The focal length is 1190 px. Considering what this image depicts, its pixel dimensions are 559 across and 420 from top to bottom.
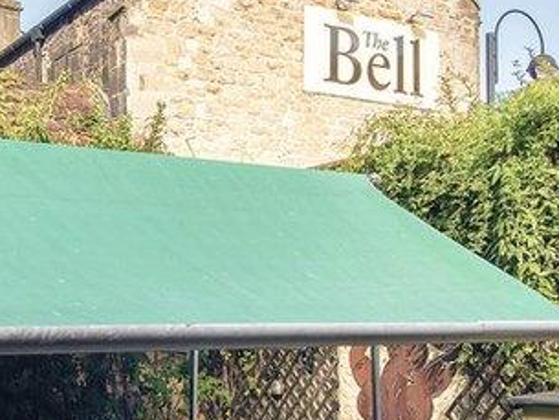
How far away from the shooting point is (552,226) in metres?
8.66

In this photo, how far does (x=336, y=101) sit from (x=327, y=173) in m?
8.38

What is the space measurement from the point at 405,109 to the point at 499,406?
2905 millimetres

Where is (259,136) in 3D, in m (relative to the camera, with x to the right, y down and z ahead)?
(-0.28, -0.99, 16.00)

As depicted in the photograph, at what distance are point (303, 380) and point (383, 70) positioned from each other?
635 centimetres

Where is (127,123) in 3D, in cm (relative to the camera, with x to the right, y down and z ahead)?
(-187, -106, 1452)

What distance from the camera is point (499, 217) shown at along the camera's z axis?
9020 mm

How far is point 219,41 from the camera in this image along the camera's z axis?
15.6 meters

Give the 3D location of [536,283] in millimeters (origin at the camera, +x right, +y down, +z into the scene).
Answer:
(1860, 532, 8672)

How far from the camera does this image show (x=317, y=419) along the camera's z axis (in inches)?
470

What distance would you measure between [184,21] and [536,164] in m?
7.55

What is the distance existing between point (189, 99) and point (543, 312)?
936cm

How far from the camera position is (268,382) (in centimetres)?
1276

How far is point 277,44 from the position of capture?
16.2 metres

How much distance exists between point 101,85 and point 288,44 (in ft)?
8.69

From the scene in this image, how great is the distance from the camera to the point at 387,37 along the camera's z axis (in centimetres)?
1722

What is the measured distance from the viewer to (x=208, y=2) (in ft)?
50.9

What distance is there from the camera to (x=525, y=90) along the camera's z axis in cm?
888
